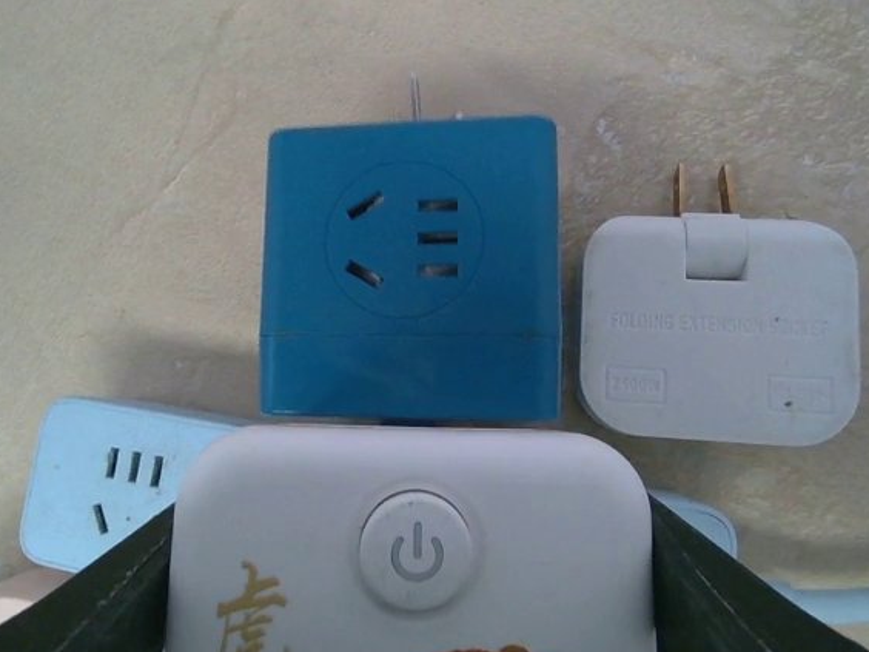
(1) Across, is the white folding plug bigger than 0.08 metres? Write 1 for yes and 0 for no.
Solution: 0
(2) checking depth order, the white adapter or the dark blue cube socket nearer the camera?
Solution: white adapter
